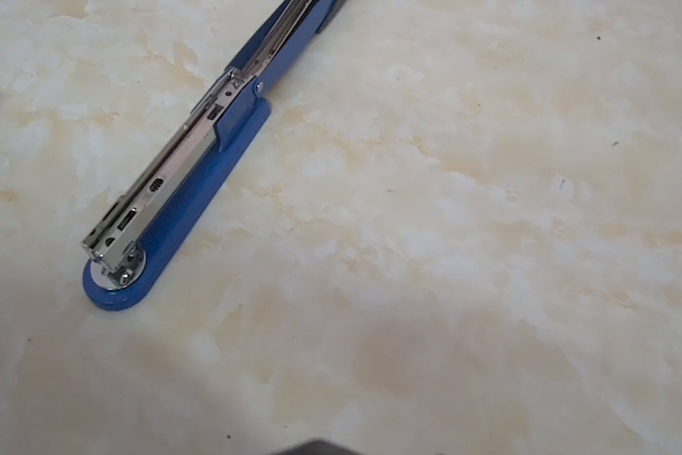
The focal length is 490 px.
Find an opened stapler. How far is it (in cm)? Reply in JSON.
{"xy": [220, 132], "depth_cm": 28.3}
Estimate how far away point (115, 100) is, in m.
0.329
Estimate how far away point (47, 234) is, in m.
0.277
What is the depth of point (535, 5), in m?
0.366
